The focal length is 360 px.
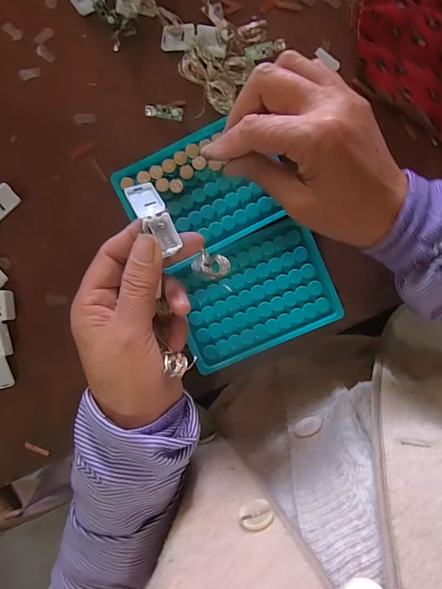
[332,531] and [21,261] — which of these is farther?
[21,261]

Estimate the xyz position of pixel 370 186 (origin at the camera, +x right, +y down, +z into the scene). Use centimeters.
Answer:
(8.8, -6.4, 21.5)

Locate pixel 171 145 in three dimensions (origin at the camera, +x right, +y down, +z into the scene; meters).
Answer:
(-0.042, -0.126, 0.311)

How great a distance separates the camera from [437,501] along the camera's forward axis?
0.637 ft

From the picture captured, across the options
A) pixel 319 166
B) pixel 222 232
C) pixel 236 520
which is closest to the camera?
pixel 319 166

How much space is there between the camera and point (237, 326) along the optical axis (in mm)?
312

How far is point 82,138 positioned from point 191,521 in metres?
0.314

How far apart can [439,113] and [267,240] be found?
0.176 meters

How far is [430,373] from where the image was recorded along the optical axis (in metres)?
0.352

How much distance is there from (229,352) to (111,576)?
17.9 centimetres

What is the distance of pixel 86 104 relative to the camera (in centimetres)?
32.1

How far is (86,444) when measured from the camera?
22.4 centimetres

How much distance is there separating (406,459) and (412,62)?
1.013 feet

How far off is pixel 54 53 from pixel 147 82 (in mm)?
86

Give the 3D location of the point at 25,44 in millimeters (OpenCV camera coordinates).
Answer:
(-170, -218, 324)

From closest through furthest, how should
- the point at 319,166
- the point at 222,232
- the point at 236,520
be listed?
the point at 319,166 → the point at 236,520 → the point at 222,232

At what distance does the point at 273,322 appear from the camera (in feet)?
1.020

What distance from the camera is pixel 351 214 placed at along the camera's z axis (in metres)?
0.226

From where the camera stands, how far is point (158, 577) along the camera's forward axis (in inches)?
8.48

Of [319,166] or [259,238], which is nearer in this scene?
[319,166]

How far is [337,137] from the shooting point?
20.0 cm

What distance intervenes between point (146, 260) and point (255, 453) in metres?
0.202

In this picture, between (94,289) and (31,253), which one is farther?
(31,253)
